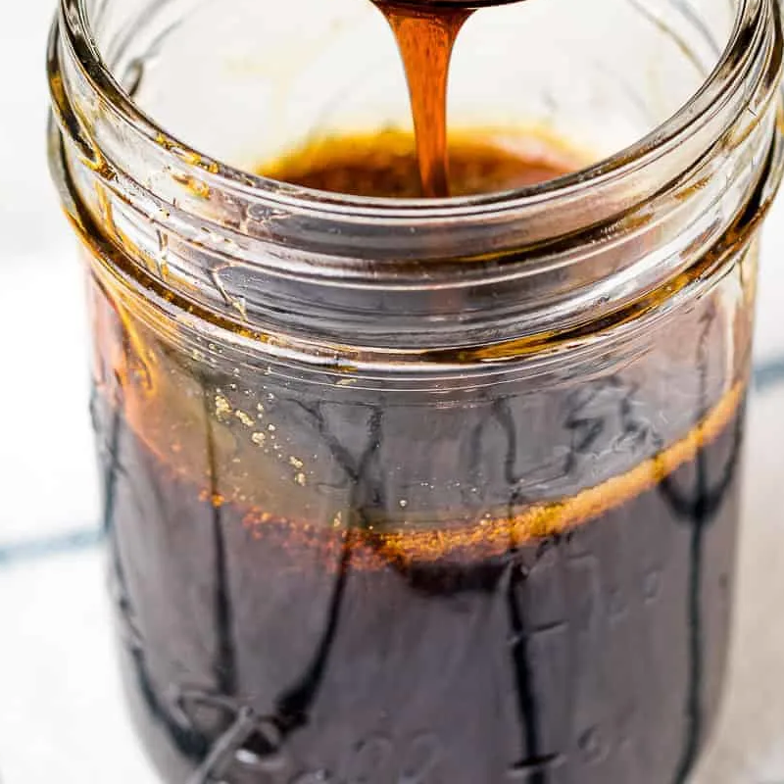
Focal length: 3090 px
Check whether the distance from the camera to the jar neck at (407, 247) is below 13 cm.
no
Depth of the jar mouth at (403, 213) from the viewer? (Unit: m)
0.286
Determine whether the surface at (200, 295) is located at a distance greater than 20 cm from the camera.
yes
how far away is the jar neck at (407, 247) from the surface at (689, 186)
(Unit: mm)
30
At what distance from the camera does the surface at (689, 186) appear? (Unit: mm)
300
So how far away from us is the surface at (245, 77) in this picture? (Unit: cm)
37.5
